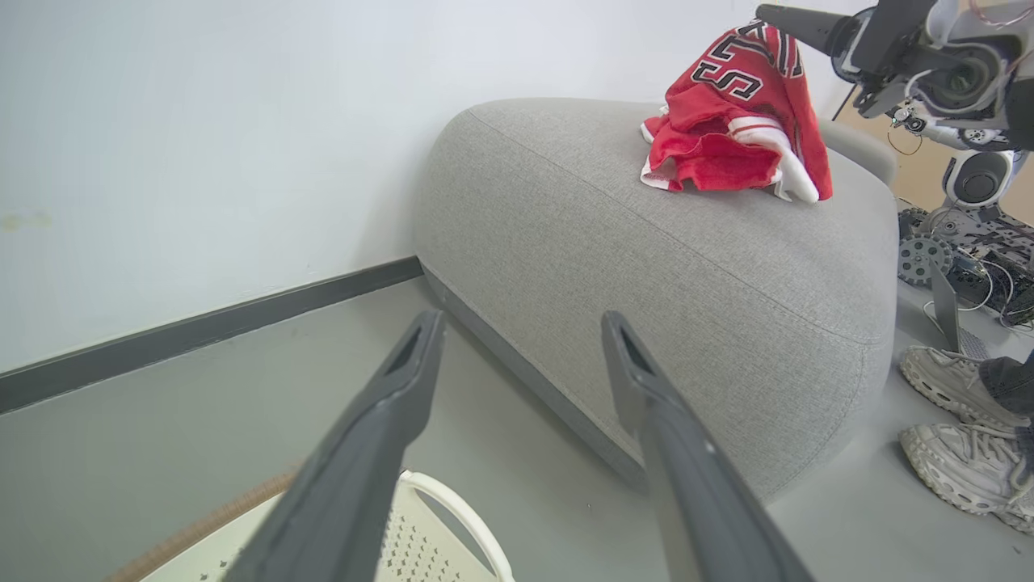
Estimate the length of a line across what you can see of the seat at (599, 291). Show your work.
Actual size: about 51.1 cm
Opposite edges: (426, 273), (894, 323)
Size in the image = sqrt((894 - 426)^2 + (323 - 273)^2) = 471 px
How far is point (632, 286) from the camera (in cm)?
36.2
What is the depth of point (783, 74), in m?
0.344
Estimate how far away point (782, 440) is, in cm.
32.2
